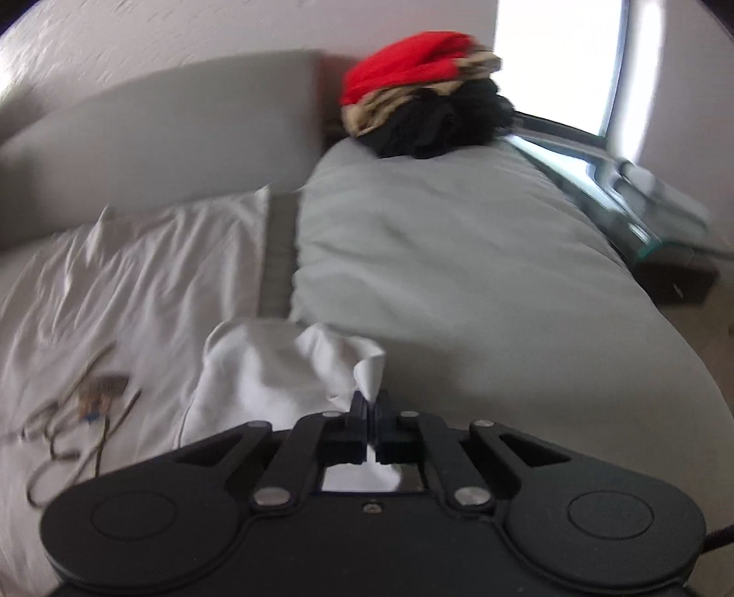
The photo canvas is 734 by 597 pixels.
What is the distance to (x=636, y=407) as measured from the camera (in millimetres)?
132

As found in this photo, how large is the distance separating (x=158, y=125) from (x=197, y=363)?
1.487ft

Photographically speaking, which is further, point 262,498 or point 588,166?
point 588,166

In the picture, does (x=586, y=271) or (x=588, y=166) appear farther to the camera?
(x=588, y=166)

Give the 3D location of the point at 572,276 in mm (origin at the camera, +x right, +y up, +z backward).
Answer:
(134, 29, -202)

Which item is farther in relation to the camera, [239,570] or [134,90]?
[134,90]

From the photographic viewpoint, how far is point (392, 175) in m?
0.343

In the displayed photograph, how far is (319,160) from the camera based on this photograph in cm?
48.1

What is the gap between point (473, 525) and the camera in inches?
1.93

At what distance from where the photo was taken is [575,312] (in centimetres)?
18.0

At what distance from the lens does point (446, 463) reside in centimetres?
6.9

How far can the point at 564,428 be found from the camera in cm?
13.6

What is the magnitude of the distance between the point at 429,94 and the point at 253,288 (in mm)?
307

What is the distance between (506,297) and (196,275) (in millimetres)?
283

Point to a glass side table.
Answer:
[661, 215]

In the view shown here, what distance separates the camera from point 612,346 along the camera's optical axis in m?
0.160

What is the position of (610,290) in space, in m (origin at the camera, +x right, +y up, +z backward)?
(0.161, 0.019, -0.192)

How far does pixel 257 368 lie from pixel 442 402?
4.05 inches
